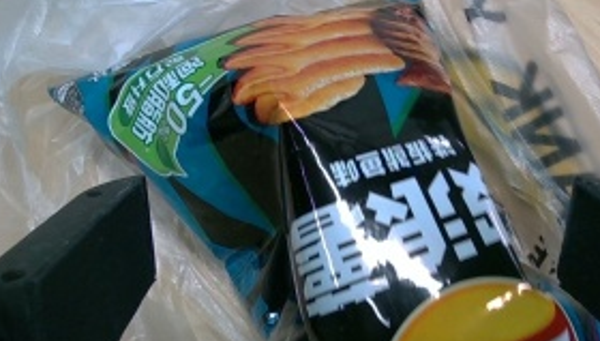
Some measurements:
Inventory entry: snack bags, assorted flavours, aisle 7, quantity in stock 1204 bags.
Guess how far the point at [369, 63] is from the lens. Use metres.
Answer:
0.140
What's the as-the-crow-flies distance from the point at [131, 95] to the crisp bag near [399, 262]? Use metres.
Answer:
0.105
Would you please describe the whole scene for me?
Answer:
A shiny snack bag in black and blue, with a picture of ridged golden-brown snacks and large white lettering, lies among clear plastic. Some of the plastic on the right has dark printed letters on it. Two black gripper fingers show at the left and right edges of the photo.
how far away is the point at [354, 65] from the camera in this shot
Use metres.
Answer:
0.138
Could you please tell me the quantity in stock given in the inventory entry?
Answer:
The quantity in stock is 1204 bags.
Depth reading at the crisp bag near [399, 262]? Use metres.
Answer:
0.109
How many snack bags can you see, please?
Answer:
There is one snack bag in view.
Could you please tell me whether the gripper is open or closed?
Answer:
The gripper is open, with its two black fingers spread apart.
